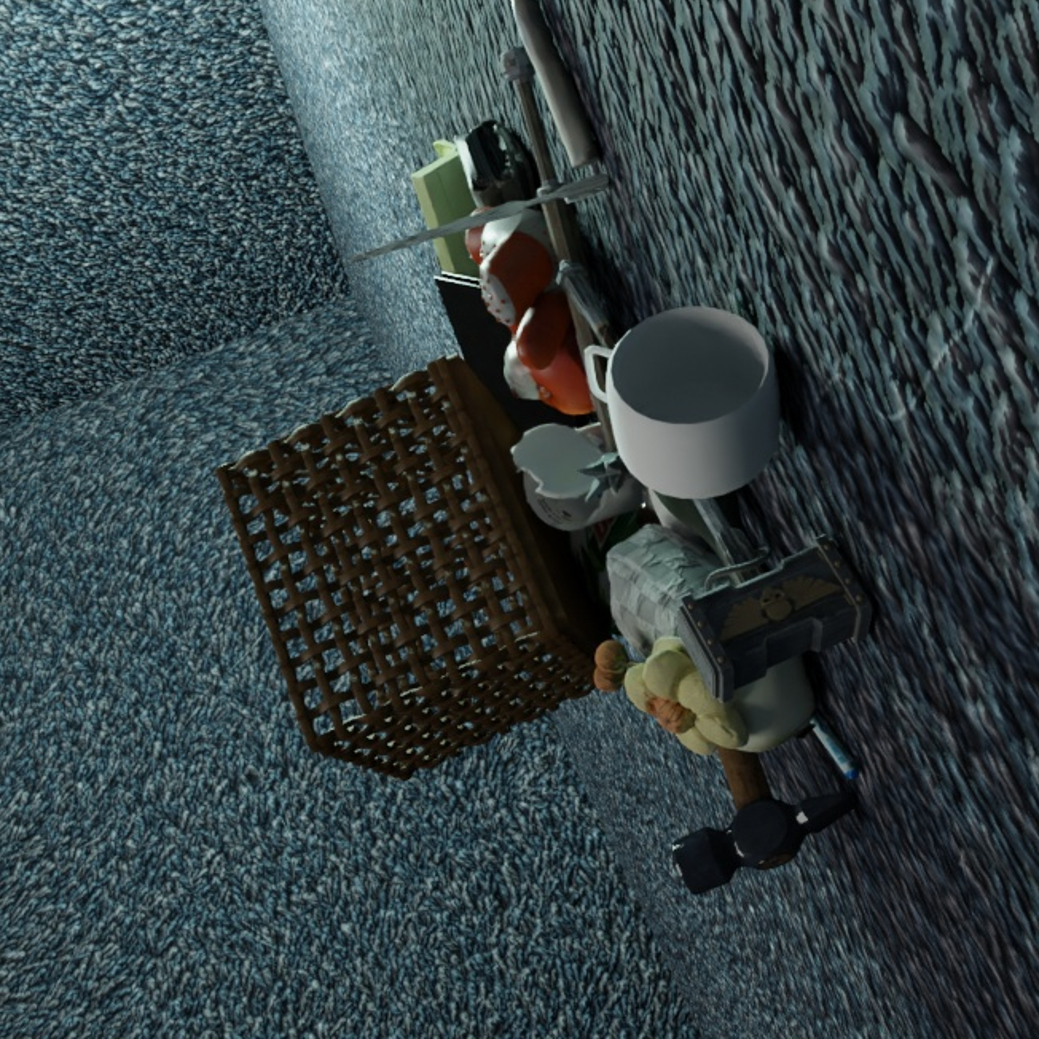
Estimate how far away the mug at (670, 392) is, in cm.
81.3
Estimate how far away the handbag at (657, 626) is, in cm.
100.9
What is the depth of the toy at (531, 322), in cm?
113.1
